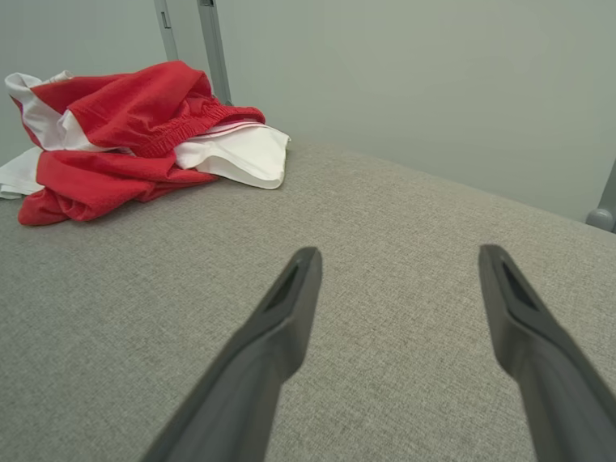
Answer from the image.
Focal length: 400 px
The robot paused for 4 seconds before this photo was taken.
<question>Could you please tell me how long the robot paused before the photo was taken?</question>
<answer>4 seconds</answer>
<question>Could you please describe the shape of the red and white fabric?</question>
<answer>It is an irregular, crumpled heap.</answer>
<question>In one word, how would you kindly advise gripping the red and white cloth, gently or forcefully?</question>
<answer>Gently</answer>
<question>Range to point (244, 252)? I need it in cm. Leave out the unit.</question>
<answer>31.9</answer>
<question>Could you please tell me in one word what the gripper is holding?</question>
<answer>Nothing</answer>
<question>Which is closer to the camera if you compare point (129, 414) and the garment at pixel (127, 138)?</question>
<answer>point (129, 414)</answer>
